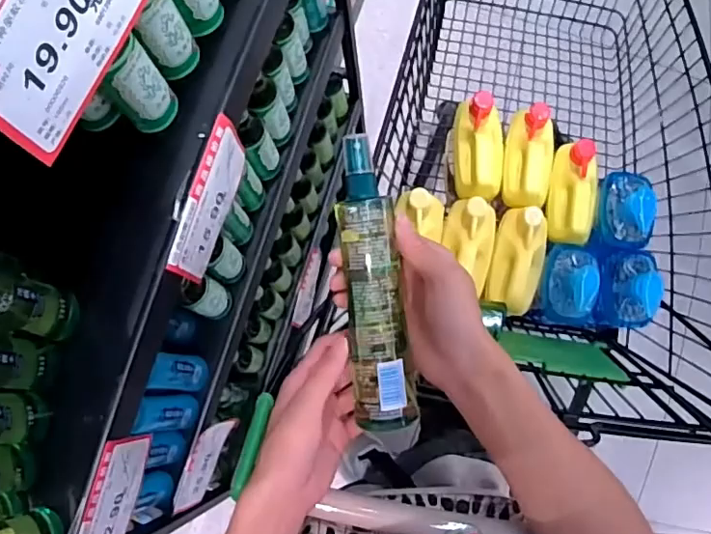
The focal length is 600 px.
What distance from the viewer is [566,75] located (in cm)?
101.6

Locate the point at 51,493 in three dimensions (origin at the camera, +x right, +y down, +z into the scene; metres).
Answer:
(-0.263, 0.209, 0.452)

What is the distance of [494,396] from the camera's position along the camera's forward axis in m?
0.403

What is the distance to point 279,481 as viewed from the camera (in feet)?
1.265

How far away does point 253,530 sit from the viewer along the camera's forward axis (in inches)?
14.86

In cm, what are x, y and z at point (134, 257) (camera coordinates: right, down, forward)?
(-19.2, -0.7, 49.2)

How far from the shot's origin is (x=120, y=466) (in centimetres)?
47.4

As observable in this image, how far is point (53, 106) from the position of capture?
0.266m

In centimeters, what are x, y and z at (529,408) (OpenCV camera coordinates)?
(12.3, 9.9, 39.6)

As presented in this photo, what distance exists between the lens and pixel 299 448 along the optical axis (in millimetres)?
390

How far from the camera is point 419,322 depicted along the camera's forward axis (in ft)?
1.413

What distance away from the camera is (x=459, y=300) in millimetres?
399
